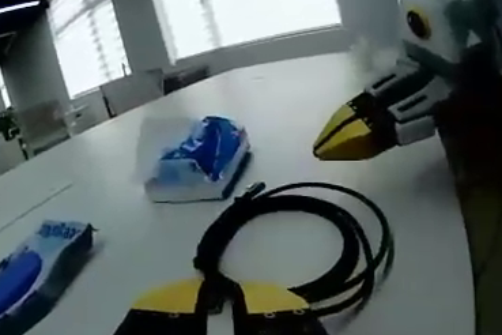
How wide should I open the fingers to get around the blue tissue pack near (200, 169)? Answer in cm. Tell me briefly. Looks like 8.2 centimeters.
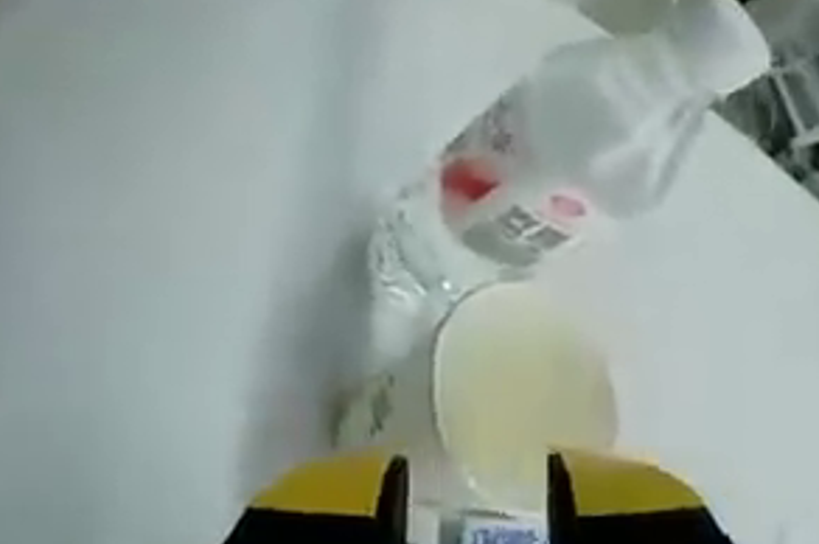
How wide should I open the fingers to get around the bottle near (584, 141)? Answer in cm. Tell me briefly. Looks like 5.3 centimeters.
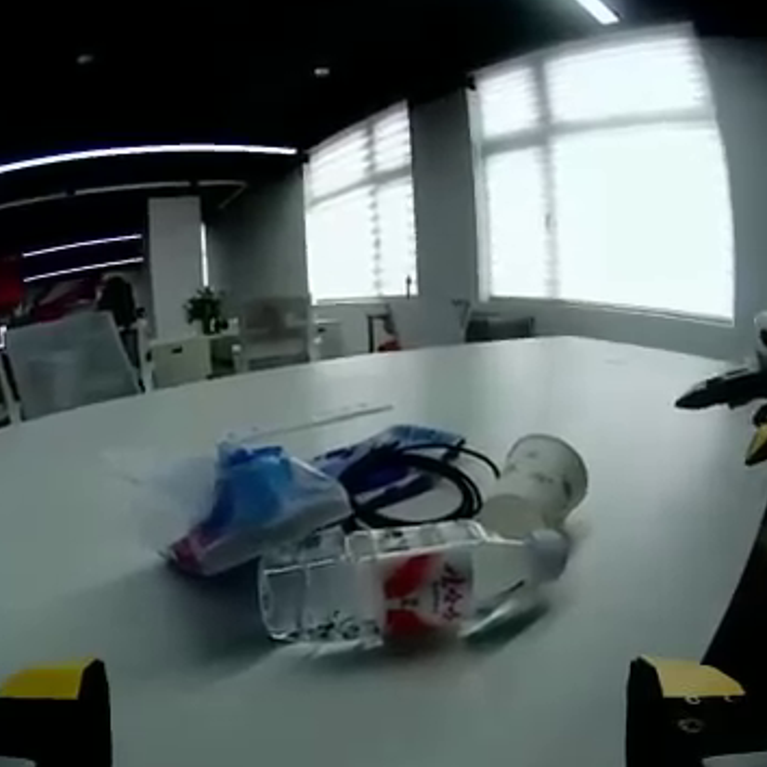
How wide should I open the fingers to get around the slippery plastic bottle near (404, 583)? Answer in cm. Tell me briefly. Looks like 6.0 centimeters.
